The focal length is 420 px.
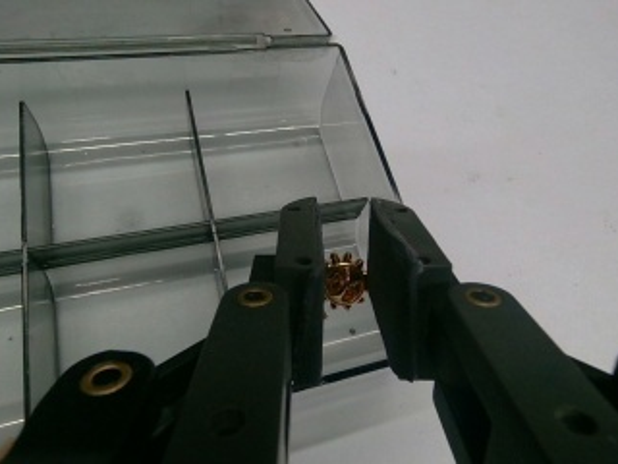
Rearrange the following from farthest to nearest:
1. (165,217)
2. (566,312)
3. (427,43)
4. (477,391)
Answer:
(427,43) > (566,312) > (165,217) > (477,391)

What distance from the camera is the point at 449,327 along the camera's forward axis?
0.074 metres

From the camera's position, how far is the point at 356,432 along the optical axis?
0.494 ft

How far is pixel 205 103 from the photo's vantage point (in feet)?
0.620

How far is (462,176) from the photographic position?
20.6 centimetres

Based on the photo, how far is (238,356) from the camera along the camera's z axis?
0.061 meters

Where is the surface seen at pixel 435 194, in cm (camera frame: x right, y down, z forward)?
(6.1, -1.8, 19.9)

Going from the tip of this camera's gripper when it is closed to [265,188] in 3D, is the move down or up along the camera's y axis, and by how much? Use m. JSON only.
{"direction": "up", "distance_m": 0.025}

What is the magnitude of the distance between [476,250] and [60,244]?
0.168 metres

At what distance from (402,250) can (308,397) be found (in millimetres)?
89

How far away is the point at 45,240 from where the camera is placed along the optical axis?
0.148 m

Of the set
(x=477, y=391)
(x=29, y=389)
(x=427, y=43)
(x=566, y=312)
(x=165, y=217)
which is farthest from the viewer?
(x=427, y=43)

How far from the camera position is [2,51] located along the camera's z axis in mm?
141

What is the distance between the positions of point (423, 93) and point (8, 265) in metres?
0.202

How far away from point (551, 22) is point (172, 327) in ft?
0.992

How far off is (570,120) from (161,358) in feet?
0.821

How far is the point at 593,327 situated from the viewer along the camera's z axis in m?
0.188

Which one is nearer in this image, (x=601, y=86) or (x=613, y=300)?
(x=613, y=300)

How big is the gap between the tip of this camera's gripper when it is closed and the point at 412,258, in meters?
0.032

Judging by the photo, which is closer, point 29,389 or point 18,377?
point 29,389

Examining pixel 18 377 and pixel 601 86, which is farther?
pixel 601 86

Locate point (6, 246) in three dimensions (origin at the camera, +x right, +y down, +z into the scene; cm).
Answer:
(-11.0, 0.5, 15.2)

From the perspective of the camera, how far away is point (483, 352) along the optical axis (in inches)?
2.43

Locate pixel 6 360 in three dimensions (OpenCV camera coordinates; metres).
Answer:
(-0.099, 0.042, 0.137)

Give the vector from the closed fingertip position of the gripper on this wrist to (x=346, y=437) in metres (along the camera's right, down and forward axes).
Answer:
(0.002, 0.067, 0.037)

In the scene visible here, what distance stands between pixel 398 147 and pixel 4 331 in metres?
0.177

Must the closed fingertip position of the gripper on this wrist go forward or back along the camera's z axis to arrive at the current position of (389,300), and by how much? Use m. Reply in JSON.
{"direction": "back", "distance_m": 0.020}
